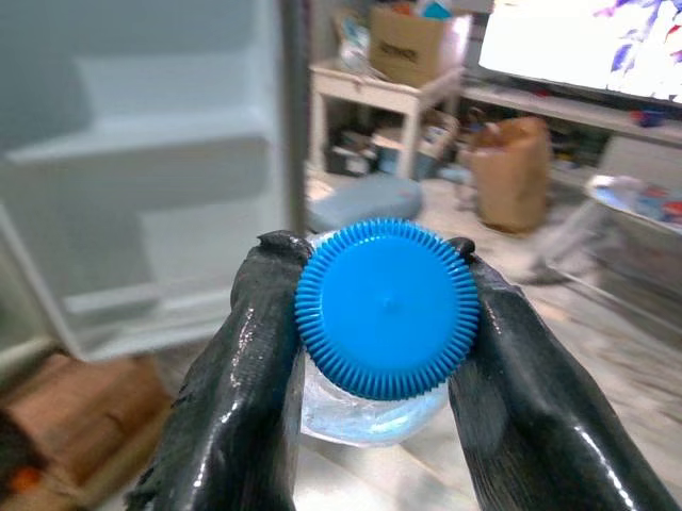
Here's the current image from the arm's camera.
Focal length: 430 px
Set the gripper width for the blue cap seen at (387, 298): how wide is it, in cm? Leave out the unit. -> 3.0
